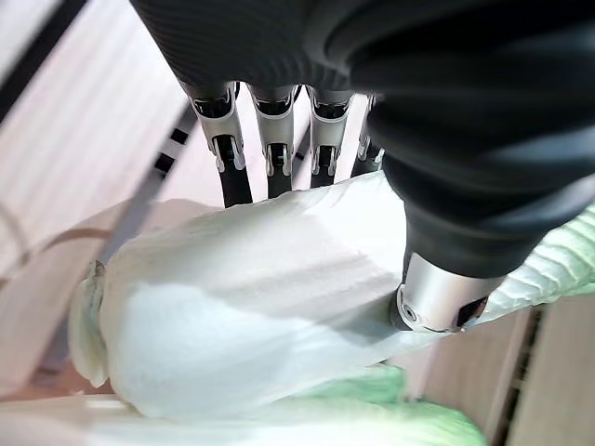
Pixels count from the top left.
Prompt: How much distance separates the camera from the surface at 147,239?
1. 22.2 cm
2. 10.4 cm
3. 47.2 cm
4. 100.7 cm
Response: 2

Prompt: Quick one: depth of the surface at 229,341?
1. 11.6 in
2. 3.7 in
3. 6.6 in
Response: 2

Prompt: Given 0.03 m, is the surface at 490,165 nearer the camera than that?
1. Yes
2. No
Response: 2

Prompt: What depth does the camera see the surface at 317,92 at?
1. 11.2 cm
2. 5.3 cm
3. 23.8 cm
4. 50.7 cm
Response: 1

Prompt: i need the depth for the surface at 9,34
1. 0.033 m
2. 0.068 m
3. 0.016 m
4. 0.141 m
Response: 4

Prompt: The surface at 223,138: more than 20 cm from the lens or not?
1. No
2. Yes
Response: 1

